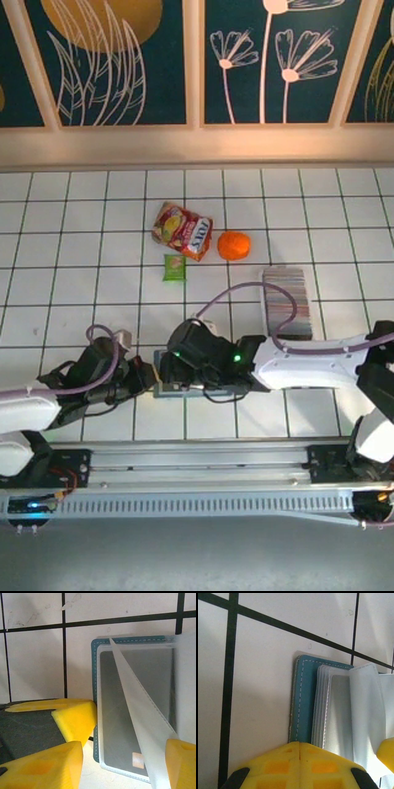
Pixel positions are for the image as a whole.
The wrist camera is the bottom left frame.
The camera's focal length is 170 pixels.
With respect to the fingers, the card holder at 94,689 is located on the left.
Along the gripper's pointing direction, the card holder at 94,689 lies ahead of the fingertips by 5.8 centimeters.
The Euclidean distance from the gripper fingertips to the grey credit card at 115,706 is 3.5 centimeters.
